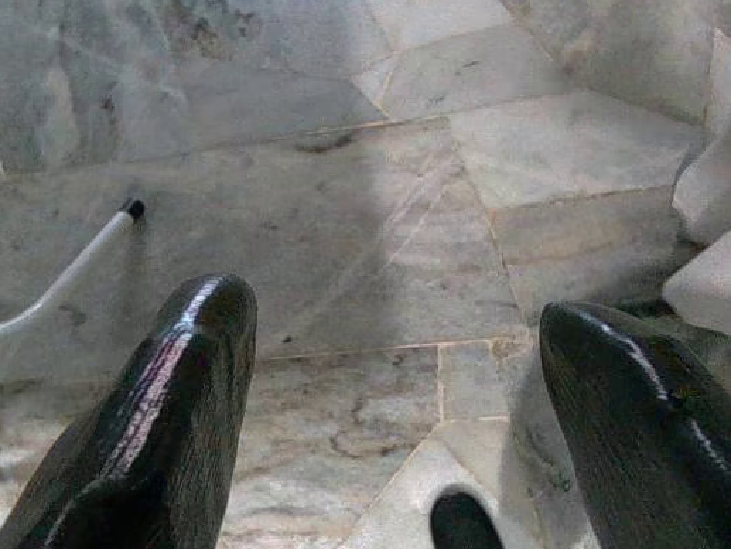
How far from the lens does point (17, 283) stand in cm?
79.9

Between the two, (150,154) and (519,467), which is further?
(150,154)

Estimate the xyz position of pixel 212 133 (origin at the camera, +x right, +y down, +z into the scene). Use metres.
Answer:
(-0.222, -0.204, 0.824)

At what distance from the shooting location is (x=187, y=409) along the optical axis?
6.3 cm

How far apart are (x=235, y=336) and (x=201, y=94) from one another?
2.763ft

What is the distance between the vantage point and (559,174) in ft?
2.397

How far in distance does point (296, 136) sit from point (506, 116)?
29.1cm

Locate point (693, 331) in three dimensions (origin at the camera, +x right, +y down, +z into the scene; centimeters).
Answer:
(37.6, 6.6, 65.1)

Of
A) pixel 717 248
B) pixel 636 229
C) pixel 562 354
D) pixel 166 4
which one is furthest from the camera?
pixel 166 4

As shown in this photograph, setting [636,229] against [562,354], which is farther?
[636,229]

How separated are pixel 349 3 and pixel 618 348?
88.6cm

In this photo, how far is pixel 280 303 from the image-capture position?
2.398 ft

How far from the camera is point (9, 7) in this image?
0.950 m

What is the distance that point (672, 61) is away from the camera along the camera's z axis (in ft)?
2.479

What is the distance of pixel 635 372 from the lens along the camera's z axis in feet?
0.235

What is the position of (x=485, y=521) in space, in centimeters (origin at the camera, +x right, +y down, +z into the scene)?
(12.8, 26.5, 60.9)

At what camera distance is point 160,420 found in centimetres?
6.0

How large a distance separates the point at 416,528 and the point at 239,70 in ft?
2.206

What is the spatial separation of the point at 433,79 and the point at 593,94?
0.706ft

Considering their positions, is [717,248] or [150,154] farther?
[150,154]

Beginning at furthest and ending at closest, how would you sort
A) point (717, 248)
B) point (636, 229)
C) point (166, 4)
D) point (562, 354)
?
point (166, 4)
point (636, 229)
point (717, 248)
point (562, 354)

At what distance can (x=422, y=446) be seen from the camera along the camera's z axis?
0.654 meters

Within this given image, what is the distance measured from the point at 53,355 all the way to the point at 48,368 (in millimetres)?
17
